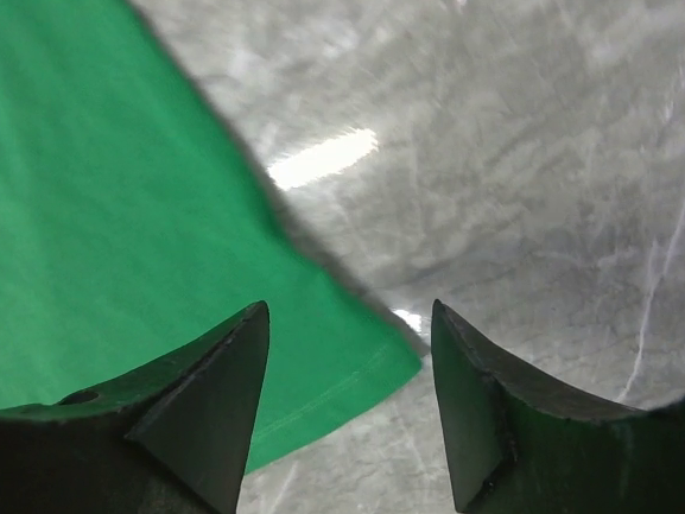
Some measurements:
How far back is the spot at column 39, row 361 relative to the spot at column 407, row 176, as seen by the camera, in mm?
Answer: 90
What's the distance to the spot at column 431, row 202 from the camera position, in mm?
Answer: 177
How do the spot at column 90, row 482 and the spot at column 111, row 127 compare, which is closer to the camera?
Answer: spot at column 90, row 482
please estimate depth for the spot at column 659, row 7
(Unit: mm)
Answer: 140
